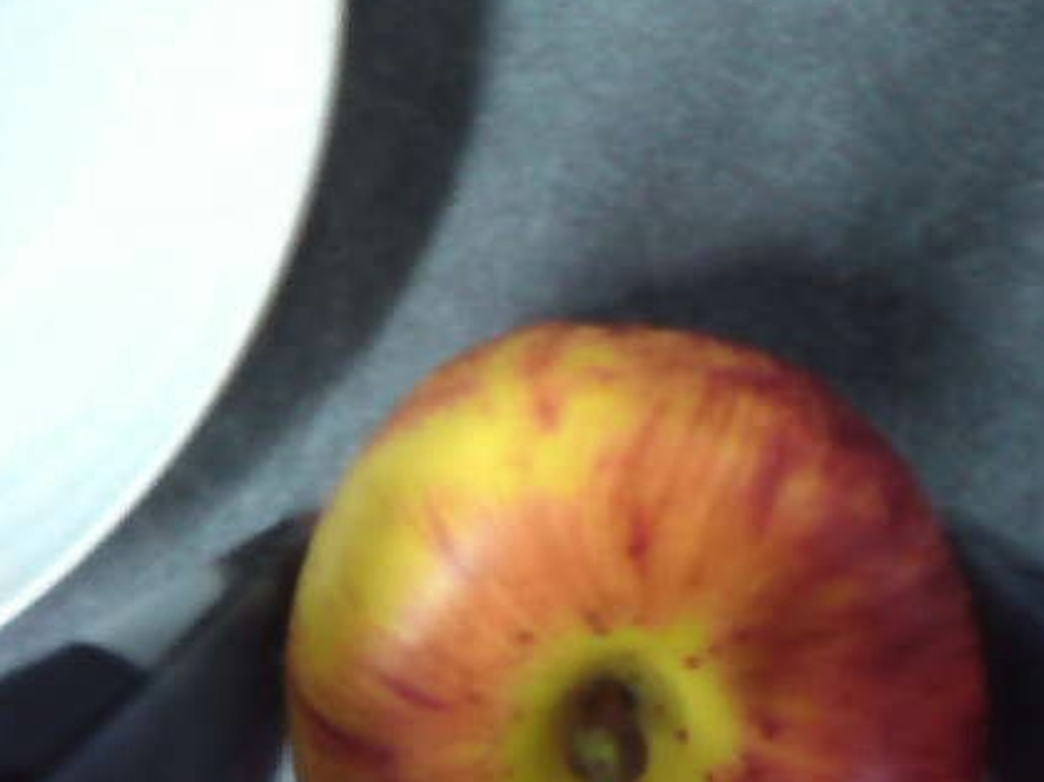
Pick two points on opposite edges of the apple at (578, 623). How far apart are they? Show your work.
True span ≈ 6.2 cm
Endpoints: (292, 623), (972, 623)
Span in the image = 972 − 292 = 680 px
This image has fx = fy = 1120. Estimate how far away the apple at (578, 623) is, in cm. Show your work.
Distance = focal length × true span ÷ span in the image = 1120 × 6.2 ÷ 680 = 10.2 cm
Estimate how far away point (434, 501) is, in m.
0.10
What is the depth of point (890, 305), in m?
0.16
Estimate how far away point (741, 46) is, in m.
0.16
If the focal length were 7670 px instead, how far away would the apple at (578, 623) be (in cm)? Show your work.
Distance = focal length × true span ÷ span in the image = 7670 × 6.2 ÷ 680 = 69.9 cm
